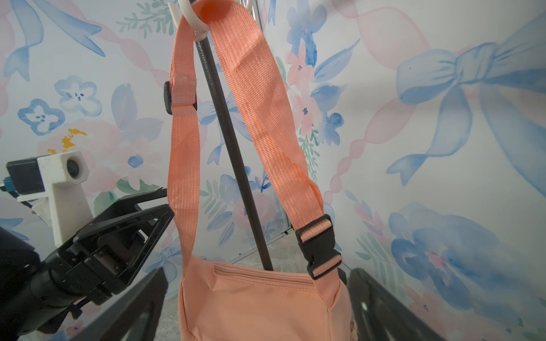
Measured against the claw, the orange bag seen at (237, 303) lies left.
